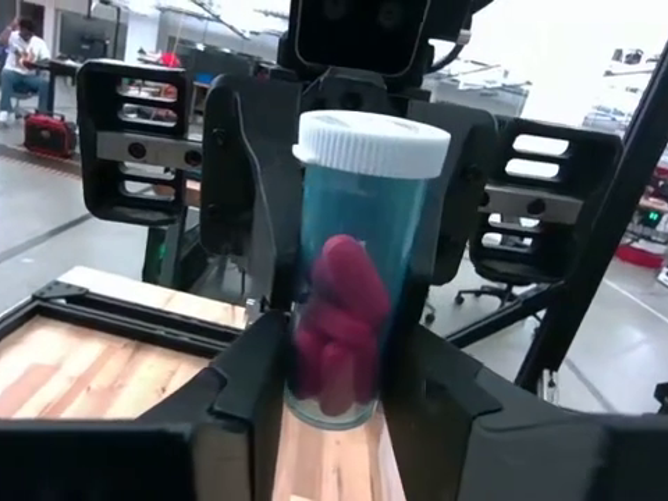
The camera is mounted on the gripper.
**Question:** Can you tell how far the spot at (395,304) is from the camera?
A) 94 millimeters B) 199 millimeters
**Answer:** A

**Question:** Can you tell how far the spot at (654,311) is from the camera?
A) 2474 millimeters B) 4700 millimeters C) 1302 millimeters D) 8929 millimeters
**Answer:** B

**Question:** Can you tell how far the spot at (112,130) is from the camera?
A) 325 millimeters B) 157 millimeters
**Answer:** B

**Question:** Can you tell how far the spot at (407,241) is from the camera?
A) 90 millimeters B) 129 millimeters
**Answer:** A

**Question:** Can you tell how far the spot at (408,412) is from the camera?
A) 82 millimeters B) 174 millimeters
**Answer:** A

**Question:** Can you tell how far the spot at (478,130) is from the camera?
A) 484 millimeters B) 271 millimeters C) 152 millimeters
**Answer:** C

